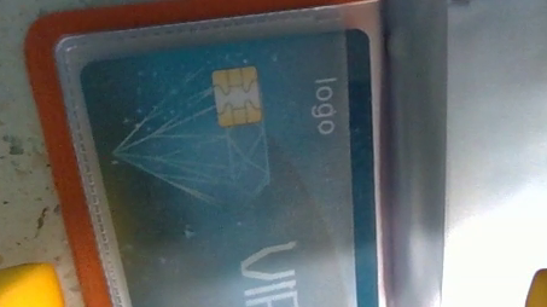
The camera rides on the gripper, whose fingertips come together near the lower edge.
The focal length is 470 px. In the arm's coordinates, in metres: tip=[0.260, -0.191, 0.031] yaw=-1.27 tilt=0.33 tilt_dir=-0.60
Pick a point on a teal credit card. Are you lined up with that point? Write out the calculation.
Teal credit card: at (236, 151)
Spot straight below the gripper: (282, 269)
Gap right in the picture ≈ -0.009 m
Gap up in the picture ≈ 0.028 m
Picture right, in the arm's axes = (cos(yaw), sin(yaw)) = (cos(-1.27), sin(-1.27)) = (0.296, -0.955)
Picture up, in the arm's axes = (-sin(yaw), cos(yaw)) = (0.955, 0.296)
Move = gap right · picture right + gap up · picture up = -0.009 · (0.296, -0.955) + 0.028 · (0.955, 0.296) = (0.024, 0.017) m
Goal = tip + move = (0.260, -0.191) + (0.024, 0.017) = (0.284, -0.174) m
Length of the move = √(0.024² + 0.017²) = 0.029 m
Lined up (within 0.02 m)? 0.029 ≥ 0.02, so no
